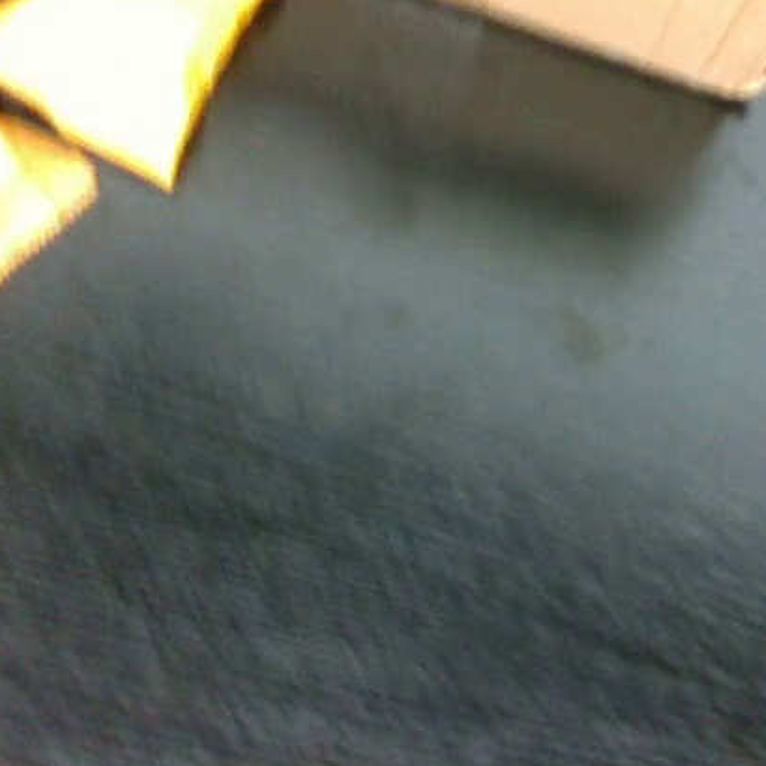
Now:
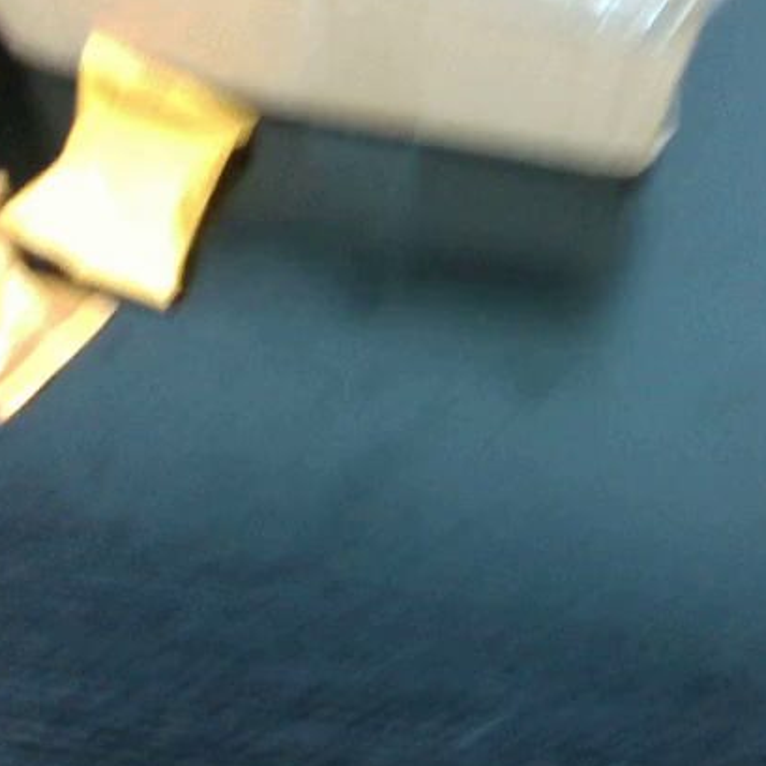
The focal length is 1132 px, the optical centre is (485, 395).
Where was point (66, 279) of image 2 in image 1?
[45, 131]
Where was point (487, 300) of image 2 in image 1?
[544, 224]
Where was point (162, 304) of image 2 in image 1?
[159, 182]
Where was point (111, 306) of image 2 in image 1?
[97, 174]
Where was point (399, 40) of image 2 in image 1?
out of view
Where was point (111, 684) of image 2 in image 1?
[62, 634]
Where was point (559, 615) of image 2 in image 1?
[585, 608]
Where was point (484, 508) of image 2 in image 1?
[513, 473]
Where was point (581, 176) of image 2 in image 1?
[671, 84]
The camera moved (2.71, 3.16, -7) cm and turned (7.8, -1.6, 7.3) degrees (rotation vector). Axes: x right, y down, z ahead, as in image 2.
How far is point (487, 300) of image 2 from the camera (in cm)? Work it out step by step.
Same point in image 1: (544, 224)
Lens distortion: small
With the camera's turn undone = (544, 224) rotated by (-7.8, 1.6, -7.3) degrees = (563, 371)
Shift in x = 563 - 487 = 76 px
Pixels from centre = 563 - 485 = 78 px
Depth = (focal length * move right - pixels from centre * move ahead) / shift = (1132 * 2.71 - 78 * (-7)) / 76 = (3067.72 - (-546)) / 76 = 3613.72 / 76 = 47.5 cm
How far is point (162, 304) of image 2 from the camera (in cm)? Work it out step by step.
Same point in image 1: (159, 182)
Lens distortion: small
With the camera's turn undone = (159, 182) rotated by (-7.8, 1.6, -7.3) degrees = (183, 379)
Shift in y = 379 - 304 = 75 px
Pixels from centre = 379 - 395 = -16 px
Depth = (focal length * move down - pixels from centre * move ahead) / shift = (1132 * 3.16 - (-16) * (-7)) / 75 = (3577.12 - 112) / 75 = 3465.12 / 75 = 46.2 cm
